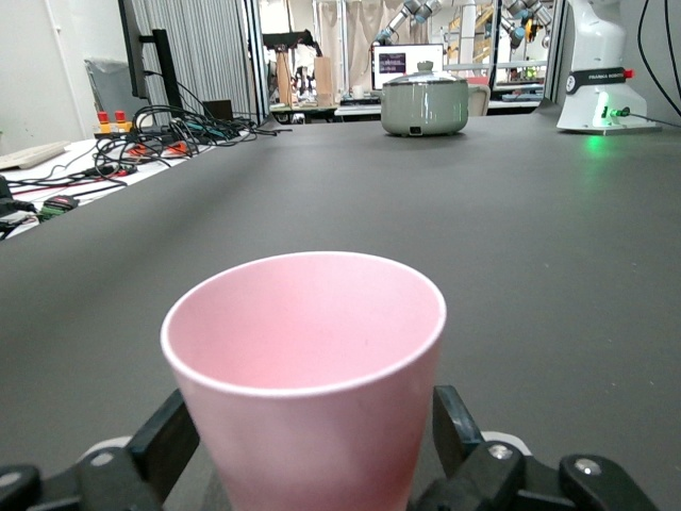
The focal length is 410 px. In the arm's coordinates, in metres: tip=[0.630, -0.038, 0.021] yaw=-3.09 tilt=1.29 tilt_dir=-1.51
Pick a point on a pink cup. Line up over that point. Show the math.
Pink cup: at (306, 362)
Spot straight below the gripper: (318, 415)
Offset right in the image ~ -0.002 m
Offset up in the image ~ 0.000 m
Image right, in the arm's axes = (cos(yaw), sin(yaw)) = (cos(-3.09), sin(-3.09)) = (-0.999, -0.052)
Image up, in the arm's axes = (-sin(yaw), cos(yaw)) = (0.052, -0.999)
Move = offset right * image right + offset up * image up = -0.002 * (-0.999, -0.052) + 0.000 * (0.052, -0.999) = (0.002, 0.000) m
Target = tip + move = (0.630, -0.038) + (0.002, 0.000) = (0.632, -0.038) m
Length of the move = sqrt(0.002**2 + 0.000**2) = 0.002 m
Lined up before the move (within 0.02 m)? 0.002 < 0.02, so yes
